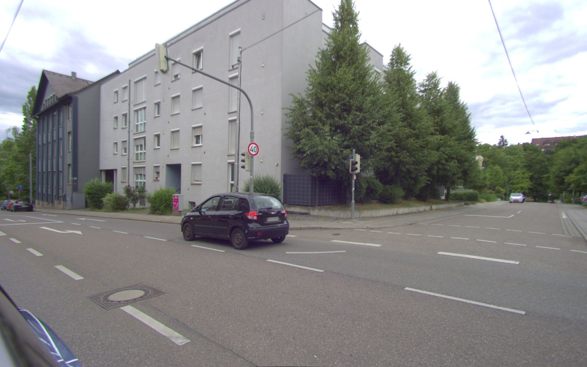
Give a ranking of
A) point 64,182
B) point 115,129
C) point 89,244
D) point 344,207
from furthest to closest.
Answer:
point 64,182
point 115,129
point 344,207
point 89,244

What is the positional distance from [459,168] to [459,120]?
6666 millimetres

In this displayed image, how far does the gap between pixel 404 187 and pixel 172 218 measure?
16503 mm

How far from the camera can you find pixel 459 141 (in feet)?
94.0

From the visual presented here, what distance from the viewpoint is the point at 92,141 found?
1418 inches

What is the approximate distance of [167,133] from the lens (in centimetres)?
2566

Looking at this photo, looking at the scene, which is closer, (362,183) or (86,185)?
(362,183)

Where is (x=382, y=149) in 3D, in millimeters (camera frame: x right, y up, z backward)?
(4860, 1652, -15838)

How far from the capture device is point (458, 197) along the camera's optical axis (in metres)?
42.1

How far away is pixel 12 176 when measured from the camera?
5931 cm

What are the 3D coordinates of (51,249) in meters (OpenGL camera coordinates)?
(-6.21, -1.71, -7.96)

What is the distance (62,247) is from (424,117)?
69.3 ft

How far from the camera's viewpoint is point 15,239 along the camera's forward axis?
1026cm

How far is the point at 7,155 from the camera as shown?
6108 cm

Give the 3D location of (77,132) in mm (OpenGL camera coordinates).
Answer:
(-24081, 5483, -34709)

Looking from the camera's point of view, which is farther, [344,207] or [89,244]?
[344,207]

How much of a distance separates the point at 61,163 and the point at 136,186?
48.4 ft

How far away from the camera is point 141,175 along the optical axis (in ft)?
97.6

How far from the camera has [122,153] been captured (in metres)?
32.2

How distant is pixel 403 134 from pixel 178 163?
55.5ft

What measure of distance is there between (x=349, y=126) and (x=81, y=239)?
1159 cm

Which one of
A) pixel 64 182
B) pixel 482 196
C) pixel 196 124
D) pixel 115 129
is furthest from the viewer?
pixel 482 196

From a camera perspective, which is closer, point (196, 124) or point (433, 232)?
point (433, 232)
